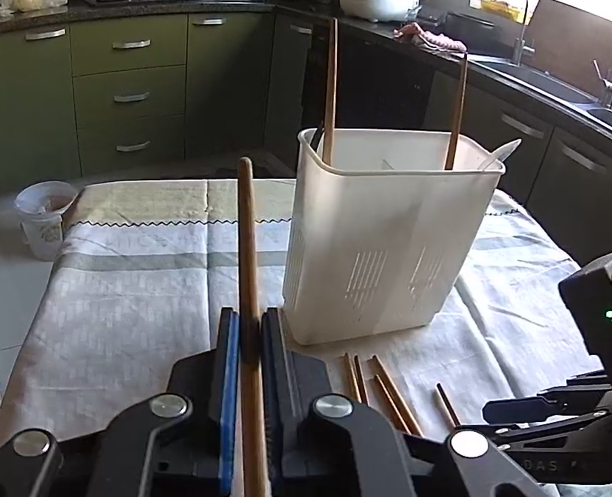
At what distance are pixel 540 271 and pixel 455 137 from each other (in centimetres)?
24.8

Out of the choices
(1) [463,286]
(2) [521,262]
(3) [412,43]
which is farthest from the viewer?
(3) [412,43]

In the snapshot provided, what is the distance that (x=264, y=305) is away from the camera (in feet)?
1.22

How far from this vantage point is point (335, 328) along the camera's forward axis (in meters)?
0.34

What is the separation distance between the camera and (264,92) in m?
1.89

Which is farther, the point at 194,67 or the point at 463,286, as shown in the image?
the point at 194,67

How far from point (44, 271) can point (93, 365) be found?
4.080 ft

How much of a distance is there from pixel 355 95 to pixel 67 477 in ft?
4.90

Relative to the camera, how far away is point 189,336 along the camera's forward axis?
0.33m

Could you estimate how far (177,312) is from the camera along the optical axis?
1.140ft

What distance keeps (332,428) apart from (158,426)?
3.2cm

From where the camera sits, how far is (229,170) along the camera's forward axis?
1972mm

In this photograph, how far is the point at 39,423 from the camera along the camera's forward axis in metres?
0.24

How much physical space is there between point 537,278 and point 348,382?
28.4 cm

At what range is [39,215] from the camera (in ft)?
4.07

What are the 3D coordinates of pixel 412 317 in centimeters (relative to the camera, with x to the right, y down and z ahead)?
(9.1, 5.9, 35.9)

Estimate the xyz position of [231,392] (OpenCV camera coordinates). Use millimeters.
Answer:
(-15, 31, 88)

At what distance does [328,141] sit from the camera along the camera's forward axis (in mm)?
275

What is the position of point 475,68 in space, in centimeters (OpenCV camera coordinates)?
(46.7, -46.7, 103.6)

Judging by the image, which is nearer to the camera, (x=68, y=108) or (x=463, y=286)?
(x=463, y=286)

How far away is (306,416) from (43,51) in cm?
165.0

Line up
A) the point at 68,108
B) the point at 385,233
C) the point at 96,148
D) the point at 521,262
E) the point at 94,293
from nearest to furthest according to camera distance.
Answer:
the point at 385,233 < the point at 94,293 < the point at 521,262 < the point at 68,108 < the point at 96,148

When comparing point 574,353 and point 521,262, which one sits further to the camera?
point 521,262
